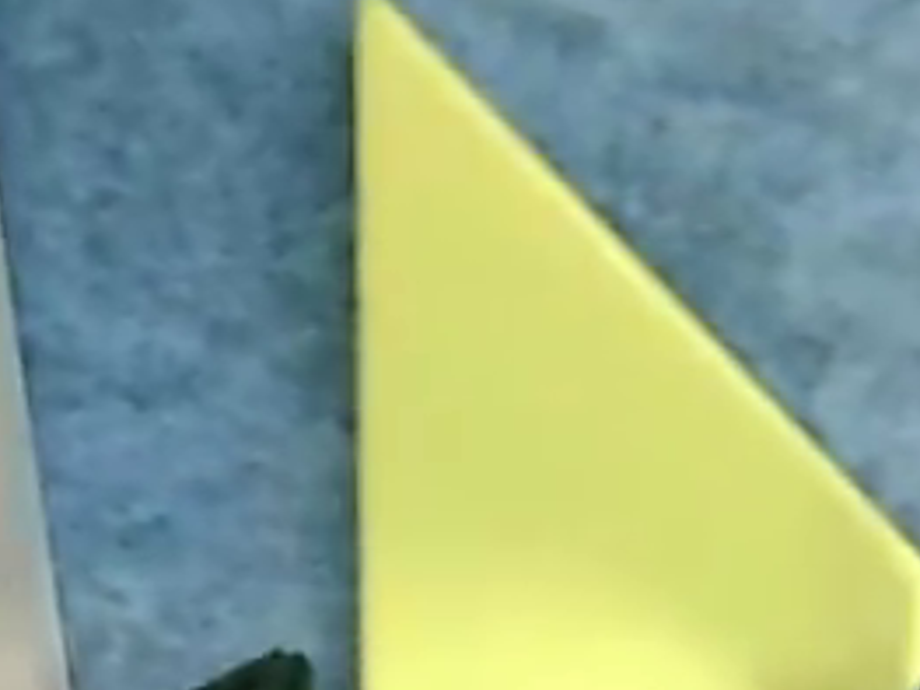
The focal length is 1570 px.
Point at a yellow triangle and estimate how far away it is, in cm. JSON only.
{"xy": [634, 607], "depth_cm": 12.6}
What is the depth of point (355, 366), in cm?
13.0
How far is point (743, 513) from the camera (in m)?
0.123
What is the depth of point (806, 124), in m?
0.124
